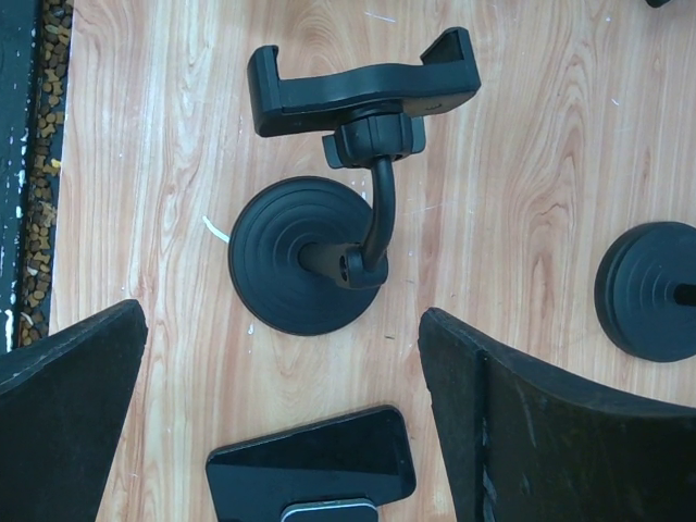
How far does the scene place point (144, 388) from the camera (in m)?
0.313

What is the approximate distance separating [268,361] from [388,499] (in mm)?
137

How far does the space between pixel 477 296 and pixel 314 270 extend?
14.1cm

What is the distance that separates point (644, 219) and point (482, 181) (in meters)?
0.144

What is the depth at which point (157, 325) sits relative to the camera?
314 millimetres

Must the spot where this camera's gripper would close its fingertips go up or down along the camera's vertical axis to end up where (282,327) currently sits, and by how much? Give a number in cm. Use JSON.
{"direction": "down", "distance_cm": 3.0}

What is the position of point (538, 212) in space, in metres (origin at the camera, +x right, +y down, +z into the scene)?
(0.147, -0.038, 0.380)

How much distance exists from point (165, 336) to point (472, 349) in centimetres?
26.2

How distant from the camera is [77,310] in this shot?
30.1 centimetres

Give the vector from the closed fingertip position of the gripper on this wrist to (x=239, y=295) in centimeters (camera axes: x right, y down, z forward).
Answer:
(-5.4, 0.7, 17.3)

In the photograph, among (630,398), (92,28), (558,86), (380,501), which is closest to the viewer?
(630,398)

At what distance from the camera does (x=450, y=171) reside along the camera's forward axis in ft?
1.184

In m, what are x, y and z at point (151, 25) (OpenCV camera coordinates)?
(-0.135, -0.162, 0.305)

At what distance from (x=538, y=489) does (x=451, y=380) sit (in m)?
0.042

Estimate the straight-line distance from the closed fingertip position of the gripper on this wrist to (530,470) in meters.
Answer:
0.087

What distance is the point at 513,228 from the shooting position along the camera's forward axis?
37.5cm

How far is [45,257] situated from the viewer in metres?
0.308

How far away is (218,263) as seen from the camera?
0.322 m

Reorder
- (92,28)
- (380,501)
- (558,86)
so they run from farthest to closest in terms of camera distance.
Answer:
(558,86) → (380,501) → (92,28)

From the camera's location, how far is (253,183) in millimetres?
326

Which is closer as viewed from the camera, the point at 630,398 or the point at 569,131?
the point at 630,398

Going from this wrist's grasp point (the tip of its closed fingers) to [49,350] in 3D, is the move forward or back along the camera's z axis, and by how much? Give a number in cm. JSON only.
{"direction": "back", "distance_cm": 5.3}

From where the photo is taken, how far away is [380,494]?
13.69 inches

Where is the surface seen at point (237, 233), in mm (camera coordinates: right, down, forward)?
(-76, -19, 315)

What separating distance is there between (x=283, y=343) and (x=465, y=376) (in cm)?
24.0

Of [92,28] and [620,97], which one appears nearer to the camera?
[92,28]

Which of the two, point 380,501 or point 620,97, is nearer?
point 380,501
